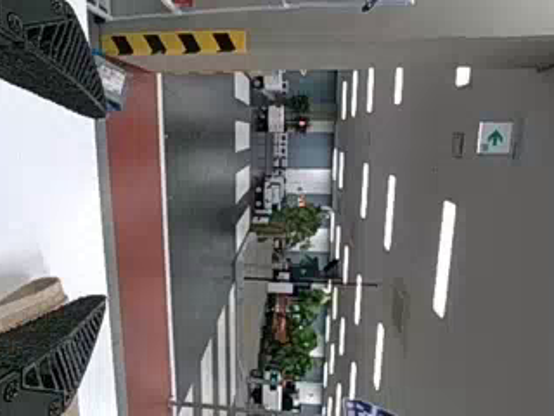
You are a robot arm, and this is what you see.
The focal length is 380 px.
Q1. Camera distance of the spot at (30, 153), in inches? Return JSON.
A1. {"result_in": 14.5}

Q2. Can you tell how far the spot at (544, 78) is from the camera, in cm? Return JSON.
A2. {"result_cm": 258.5}

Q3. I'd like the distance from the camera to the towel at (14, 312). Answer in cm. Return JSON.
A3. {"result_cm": 30.2}

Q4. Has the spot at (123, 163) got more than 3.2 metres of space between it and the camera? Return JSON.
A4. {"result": false}

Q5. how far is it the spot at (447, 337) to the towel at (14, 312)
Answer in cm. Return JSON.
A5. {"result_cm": 443.3}

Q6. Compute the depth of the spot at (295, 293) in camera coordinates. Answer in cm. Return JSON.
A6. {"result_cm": 1250.1}

